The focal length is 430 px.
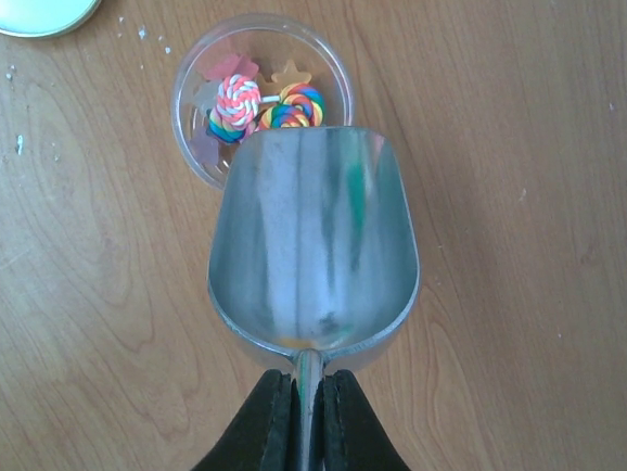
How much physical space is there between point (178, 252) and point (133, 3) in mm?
138

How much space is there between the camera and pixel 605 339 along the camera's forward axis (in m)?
0.312

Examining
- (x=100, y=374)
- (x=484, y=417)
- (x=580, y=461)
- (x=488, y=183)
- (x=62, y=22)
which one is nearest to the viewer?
(x=62, y=22)

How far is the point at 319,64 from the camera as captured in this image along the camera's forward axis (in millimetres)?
239

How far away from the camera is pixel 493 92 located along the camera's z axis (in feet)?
0.895

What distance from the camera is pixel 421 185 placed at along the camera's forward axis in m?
0.271

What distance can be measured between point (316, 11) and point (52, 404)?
0.911ft

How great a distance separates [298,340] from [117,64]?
0.652 ft

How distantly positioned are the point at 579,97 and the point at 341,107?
168 mm

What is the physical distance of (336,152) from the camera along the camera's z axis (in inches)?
5.84

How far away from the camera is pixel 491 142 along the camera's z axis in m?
0.277

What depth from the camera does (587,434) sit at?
0.320 metres

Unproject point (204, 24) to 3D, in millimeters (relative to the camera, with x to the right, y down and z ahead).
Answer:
(-61, -118, 236)

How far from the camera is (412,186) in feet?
0.887

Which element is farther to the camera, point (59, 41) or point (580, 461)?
point (580, 461)

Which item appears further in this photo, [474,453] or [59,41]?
[474,453]

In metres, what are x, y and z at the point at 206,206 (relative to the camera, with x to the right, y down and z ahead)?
(-0.063, -0.017, 0.249)

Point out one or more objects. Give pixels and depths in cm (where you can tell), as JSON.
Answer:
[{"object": "clear round cup", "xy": [191, 135]}, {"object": "silver scoop", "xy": [315, 244], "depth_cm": 12.8}]
